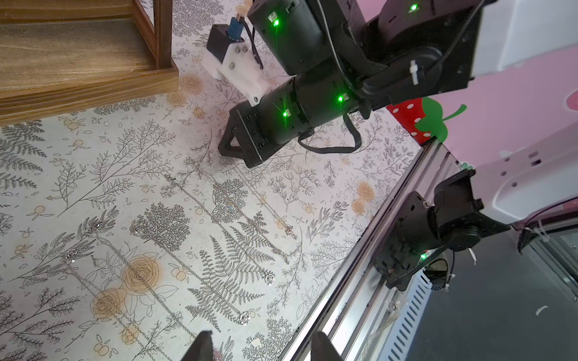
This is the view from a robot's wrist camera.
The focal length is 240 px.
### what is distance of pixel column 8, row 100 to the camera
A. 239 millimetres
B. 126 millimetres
A

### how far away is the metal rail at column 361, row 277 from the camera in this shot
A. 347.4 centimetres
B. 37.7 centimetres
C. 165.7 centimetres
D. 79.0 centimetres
B

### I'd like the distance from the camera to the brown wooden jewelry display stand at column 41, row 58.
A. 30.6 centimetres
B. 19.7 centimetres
A

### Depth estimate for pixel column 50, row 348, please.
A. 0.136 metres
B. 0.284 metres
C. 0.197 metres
C

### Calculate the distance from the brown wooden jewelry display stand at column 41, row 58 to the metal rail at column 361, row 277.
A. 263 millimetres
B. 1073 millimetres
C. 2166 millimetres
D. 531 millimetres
D

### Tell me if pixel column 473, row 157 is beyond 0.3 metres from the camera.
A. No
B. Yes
B

